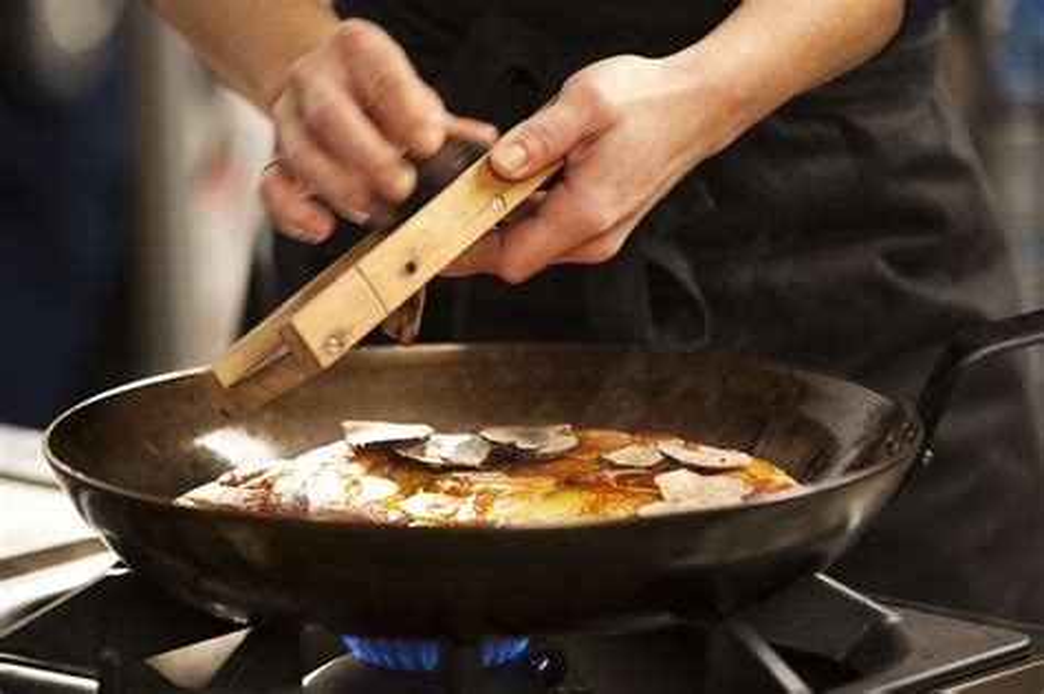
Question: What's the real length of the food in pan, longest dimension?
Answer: 21.5 cm

